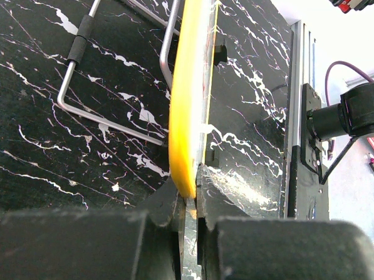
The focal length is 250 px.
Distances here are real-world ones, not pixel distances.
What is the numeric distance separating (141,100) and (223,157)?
12.8cm

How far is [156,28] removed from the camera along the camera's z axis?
293 mm

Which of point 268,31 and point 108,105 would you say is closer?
point 108,105

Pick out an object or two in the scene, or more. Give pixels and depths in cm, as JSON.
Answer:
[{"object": "glossy whiteboard", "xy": [188, 113], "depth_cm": 8.3}]

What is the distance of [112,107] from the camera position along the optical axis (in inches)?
9.19

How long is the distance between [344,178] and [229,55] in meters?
0.42

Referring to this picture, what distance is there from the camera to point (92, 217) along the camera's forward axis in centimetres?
3.4

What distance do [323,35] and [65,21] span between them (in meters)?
0.69

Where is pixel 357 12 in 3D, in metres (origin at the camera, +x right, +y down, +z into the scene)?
(0.429, -0.321, 0.599)

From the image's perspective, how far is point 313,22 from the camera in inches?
25.00

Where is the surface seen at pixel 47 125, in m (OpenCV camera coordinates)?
(-0.110, -0.011, 0.195)

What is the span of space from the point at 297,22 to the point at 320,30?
0.08 metres

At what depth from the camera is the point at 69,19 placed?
226 millimetres

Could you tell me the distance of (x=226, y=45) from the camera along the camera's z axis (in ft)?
1.25

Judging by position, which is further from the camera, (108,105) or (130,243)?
(108,105)

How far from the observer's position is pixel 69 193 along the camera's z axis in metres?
0.19

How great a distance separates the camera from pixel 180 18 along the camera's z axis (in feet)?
1.06

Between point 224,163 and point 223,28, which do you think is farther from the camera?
point 223,28
